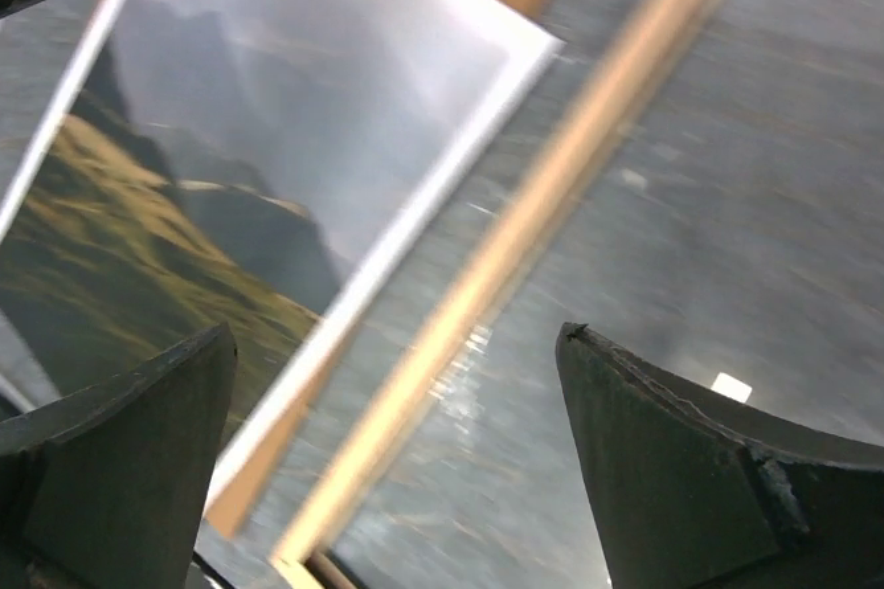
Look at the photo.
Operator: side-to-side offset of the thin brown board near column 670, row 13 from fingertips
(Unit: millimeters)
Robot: Best guess: 121 mm to the right.
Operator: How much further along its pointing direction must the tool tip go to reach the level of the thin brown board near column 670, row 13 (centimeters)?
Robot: 16.6 cm ahead.
